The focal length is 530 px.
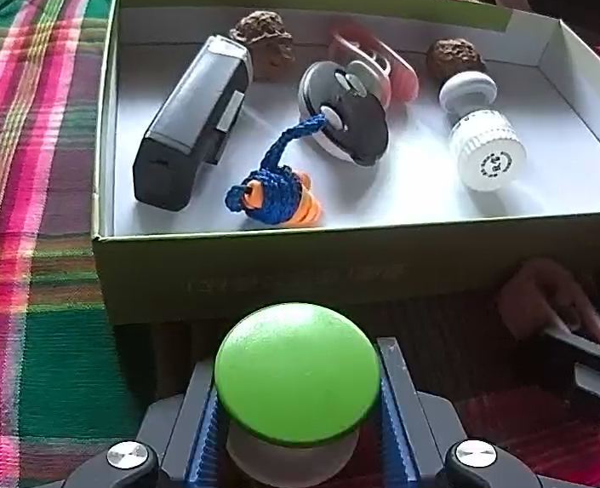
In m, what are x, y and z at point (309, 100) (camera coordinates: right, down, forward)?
(0.003, -0.048, 0.171)

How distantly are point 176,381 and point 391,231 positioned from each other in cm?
6.6

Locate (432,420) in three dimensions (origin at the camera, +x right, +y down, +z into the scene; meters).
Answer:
(0.024, 0.032, 0.089)

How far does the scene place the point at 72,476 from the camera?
7.2cm

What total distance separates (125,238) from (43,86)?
0.13 m

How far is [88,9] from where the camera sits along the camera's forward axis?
23.3 cm

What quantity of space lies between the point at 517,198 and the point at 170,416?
0.16 meters

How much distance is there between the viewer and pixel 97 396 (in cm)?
12.2

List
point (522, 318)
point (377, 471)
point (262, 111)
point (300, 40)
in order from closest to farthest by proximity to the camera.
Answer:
point (377, 471), point (522, 318), point (262, 111), point (300, 40)

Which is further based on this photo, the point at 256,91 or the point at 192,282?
the point at 256,91

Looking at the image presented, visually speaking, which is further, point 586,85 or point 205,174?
point 586,85

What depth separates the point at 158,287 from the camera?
123 millimetres

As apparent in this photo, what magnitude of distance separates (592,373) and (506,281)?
4.7 centimetres

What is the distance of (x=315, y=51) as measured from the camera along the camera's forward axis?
0.773 feet

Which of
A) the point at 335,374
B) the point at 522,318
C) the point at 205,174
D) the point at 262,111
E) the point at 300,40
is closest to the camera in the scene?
the point at 335,374

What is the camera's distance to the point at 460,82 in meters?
0.21

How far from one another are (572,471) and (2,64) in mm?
267

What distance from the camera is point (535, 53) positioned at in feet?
0.89

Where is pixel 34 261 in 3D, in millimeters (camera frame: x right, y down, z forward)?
(-78, 6, 141)

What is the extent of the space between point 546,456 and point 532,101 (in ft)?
0.62

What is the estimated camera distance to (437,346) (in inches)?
5.90

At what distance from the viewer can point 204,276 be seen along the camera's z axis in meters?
0.12

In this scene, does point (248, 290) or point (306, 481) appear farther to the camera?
point (248, 290)
